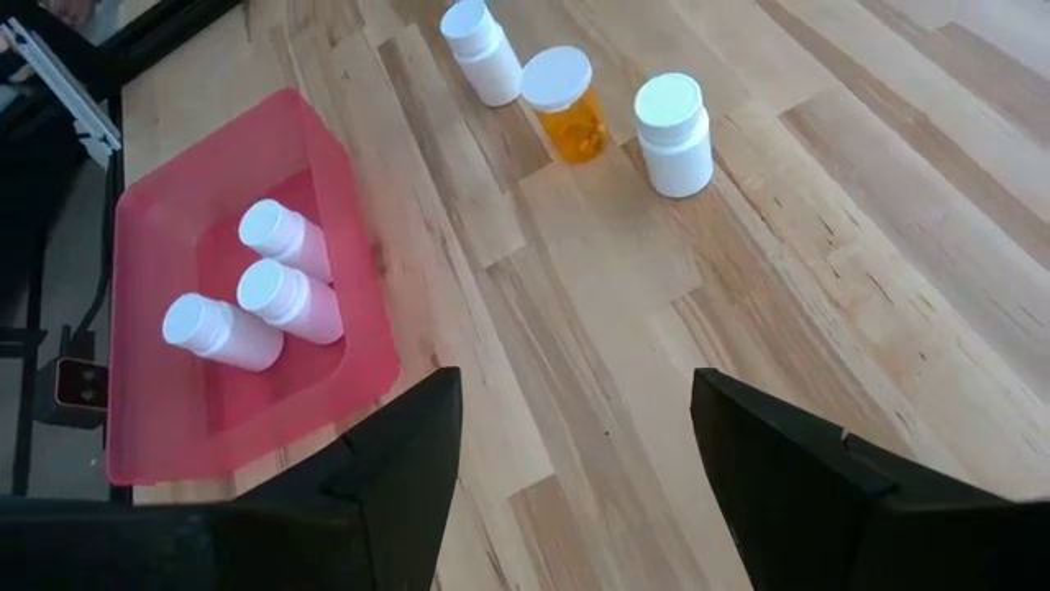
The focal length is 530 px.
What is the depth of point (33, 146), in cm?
66.3
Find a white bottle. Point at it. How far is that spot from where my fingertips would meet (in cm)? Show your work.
Where the fingertips would meet: pixel (586, 386), depth ≈ 10.9 cm
White bottle: pixel (673, 120), depth ≈ 27.8 cm
Forward = object depth - fingertip depth = 27.8 - 10.9 = 16.9 cm
Right of the fingertips ≈ 6.2 cm
Down from the fingertips ≈ -11.0 cm
Total distance = √(forward² + right² + down²) = √(16.9² + 6.2² + (-11.0)²) = 21.1 cm
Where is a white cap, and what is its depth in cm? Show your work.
Position in the image: (555, 79)
Edges: (522, 79), (591, 79)
Span in pixels = 591 - 522 = 69 px
Real span ≈ 4.4 cm
Distance = focal length × real span / span in pixels = 530 × 4.4 / 69 = 33.8 cm
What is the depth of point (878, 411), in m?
0.260
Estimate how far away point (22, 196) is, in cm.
213.1
